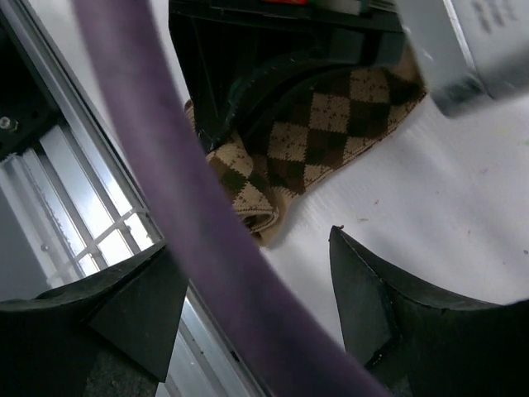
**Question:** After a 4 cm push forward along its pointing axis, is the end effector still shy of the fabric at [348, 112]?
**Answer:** Yep.

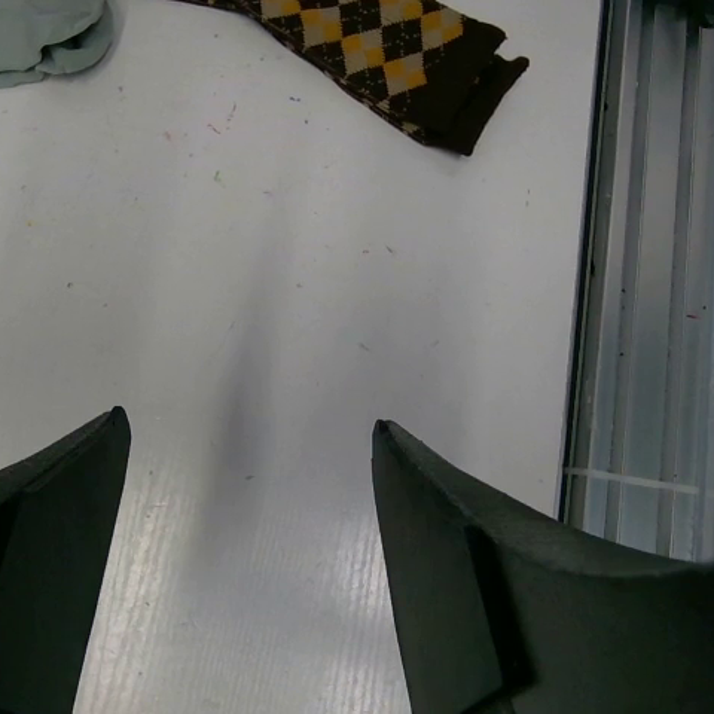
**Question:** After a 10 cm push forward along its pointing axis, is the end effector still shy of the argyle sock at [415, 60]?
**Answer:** Yep.

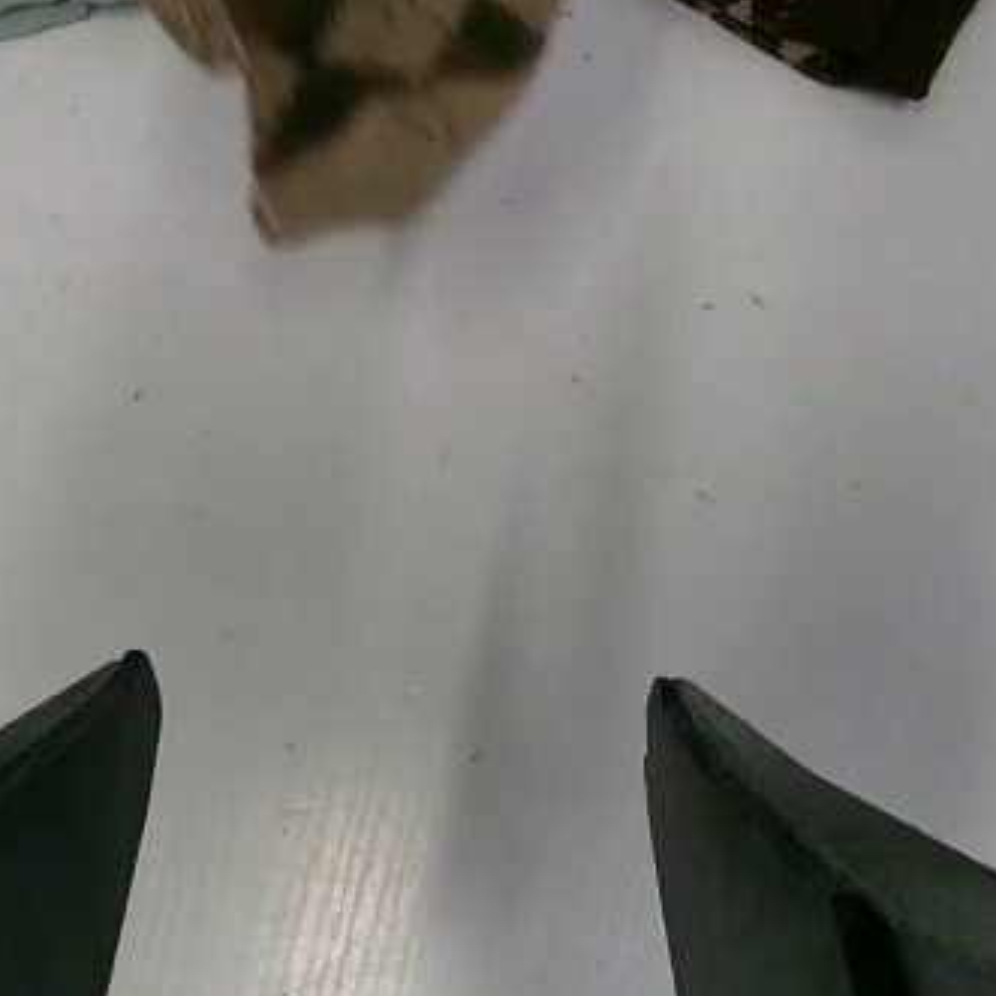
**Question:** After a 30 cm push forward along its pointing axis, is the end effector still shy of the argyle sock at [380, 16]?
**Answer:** Nope.

